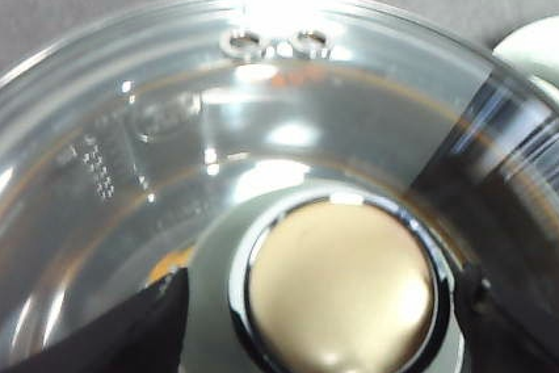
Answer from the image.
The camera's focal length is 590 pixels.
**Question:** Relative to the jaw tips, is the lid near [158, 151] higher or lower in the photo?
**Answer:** Higher

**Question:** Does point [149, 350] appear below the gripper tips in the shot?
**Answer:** Yep

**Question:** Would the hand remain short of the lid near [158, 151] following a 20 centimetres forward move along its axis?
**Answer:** Nope

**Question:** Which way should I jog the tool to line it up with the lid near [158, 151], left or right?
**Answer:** Left

